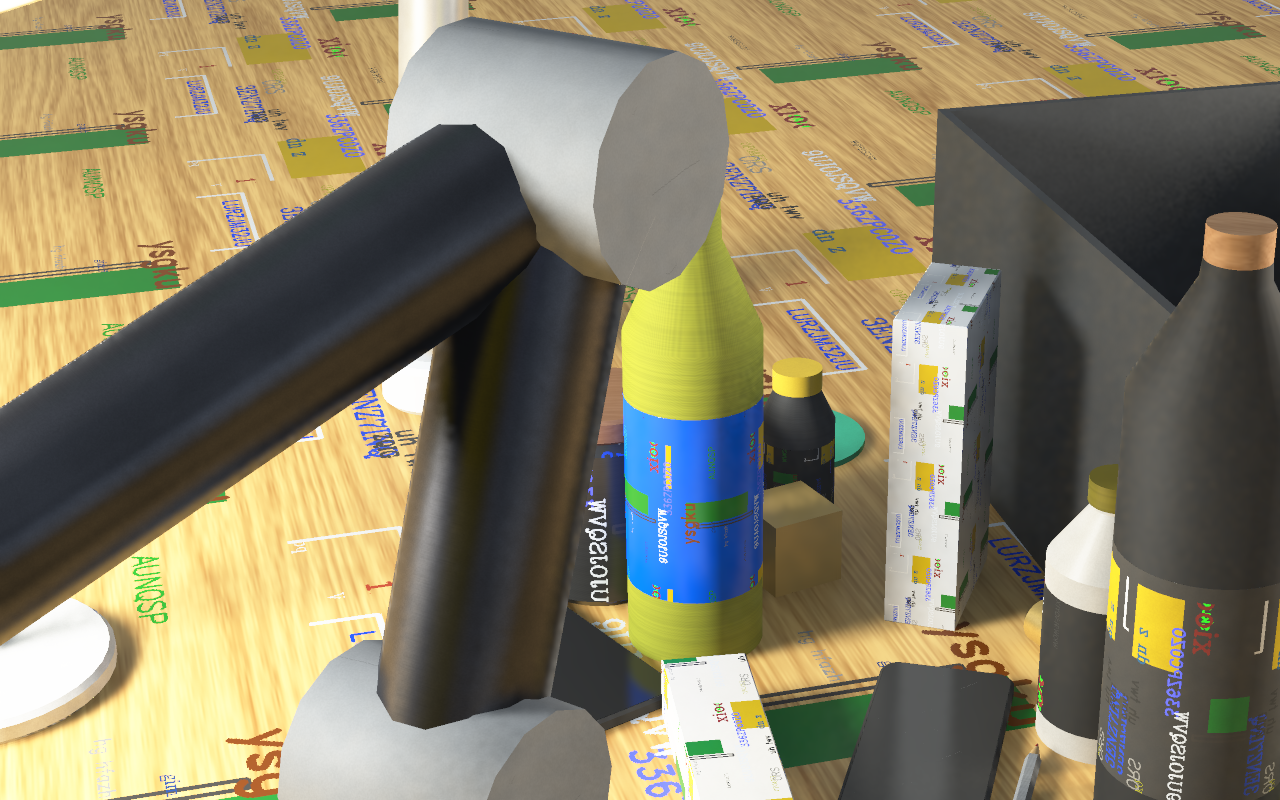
**Question:** Q: distance between the cube @ <799, 539> and point <959, 207>? (Unit: cm) Say it as you would aloud.
**Answer:** twenty-six centimetres

**Question:** Which one's nearer, point <959, 207> or the box @ <941, 443>?
**Answer:** the box @ <941, 443>

**Question:** Is it more than 200 centimetres from the camera to the cube @ <799, 539>? Write 1 for yes and 0 for no.
**Answer:** 0

**Question:** Tell me how far into the scene the bottle @ <799, 429> sits, measured from the camera. (Unit: cm) Say it as you would aloud.
**Answer:** one hundred thirty-four centimetres

